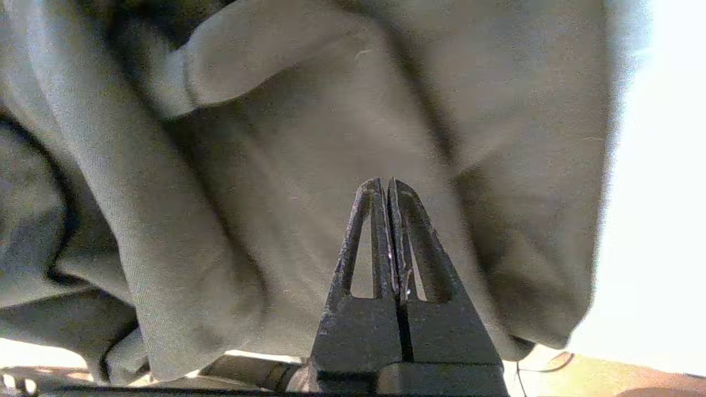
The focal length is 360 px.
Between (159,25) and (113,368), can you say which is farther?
(113,368)

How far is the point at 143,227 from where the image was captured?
0.475 ft

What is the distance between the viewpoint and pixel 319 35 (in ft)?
0.41

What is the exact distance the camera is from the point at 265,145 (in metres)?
0.17

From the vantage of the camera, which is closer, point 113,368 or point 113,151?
point 113,151

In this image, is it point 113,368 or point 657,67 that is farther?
point 113,368

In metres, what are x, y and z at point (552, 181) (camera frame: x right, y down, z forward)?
(0.078, -0.007, 0.140)

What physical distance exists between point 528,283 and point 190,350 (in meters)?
0.18

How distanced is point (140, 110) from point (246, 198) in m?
0.07

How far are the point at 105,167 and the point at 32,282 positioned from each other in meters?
0.12

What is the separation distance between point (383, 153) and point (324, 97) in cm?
3.5

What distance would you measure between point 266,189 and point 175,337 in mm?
88

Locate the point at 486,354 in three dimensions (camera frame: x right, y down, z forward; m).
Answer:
(0.026, 0.031, 0.070)

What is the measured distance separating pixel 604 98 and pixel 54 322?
0.30 meters

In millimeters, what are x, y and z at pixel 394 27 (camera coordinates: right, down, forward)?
(15, -64, 132)

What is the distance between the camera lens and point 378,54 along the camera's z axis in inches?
5.21

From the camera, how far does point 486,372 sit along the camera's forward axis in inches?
2.65

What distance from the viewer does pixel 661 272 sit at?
189 millimetres

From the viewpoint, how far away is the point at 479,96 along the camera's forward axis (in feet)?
0.45

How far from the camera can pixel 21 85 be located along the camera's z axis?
0.569 feet

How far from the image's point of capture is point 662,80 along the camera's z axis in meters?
0.15
